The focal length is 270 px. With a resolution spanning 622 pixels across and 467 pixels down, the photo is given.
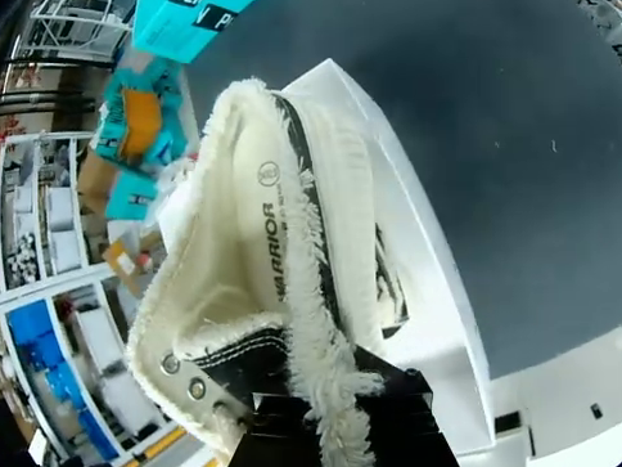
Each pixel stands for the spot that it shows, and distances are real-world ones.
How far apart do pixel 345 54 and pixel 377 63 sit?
0.170 ft

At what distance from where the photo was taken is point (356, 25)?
12.04 inches

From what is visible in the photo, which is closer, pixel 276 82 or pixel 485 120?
pixel 485 120

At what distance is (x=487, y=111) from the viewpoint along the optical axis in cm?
24.5

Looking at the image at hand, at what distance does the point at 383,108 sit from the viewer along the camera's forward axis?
30.8cm

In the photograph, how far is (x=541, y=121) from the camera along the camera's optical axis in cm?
21.1

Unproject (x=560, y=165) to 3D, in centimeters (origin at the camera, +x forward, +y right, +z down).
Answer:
(20.7, 28.3, -8.7)

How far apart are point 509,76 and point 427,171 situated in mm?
171

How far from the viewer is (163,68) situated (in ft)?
5.10

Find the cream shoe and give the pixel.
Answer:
(270,269)

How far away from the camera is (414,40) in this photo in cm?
27.2

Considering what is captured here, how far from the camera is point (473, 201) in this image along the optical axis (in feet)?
0.88

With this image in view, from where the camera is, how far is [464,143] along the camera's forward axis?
265mm

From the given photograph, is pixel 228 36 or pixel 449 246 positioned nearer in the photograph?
pixel 449 246

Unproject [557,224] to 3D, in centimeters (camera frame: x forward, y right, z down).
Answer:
(21.8, 28.1, -1.7)

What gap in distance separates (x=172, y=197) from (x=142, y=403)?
1837mm

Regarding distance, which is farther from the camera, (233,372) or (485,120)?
(485,120)

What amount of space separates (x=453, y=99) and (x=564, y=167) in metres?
0.16
